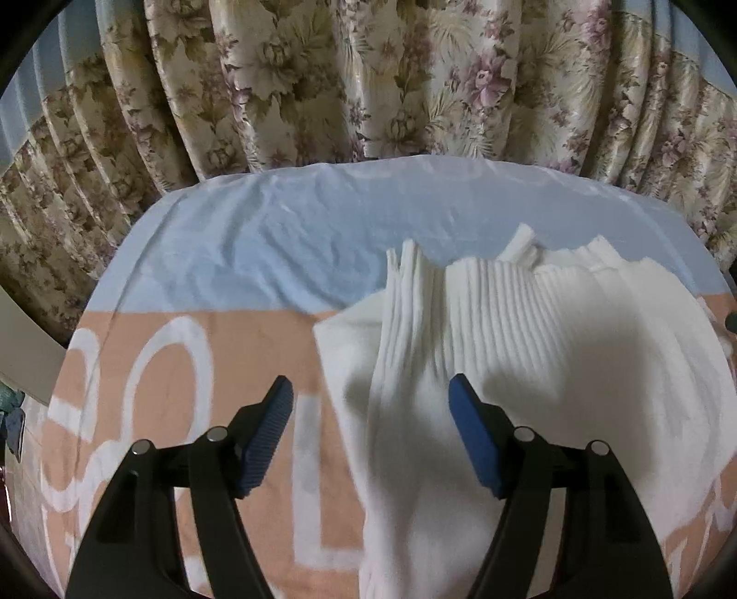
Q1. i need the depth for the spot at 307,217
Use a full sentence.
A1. The camera sees the spot at 307,217 at a depth of 0.270 m.

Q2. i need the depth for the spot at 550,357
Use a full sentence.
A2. The camera sees the spot at 550,357 at a depth of 0.160 m.

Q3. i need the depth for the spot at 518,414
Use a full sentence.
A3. The camera sees the spot at 518,414 at a depth of 0.138 m.

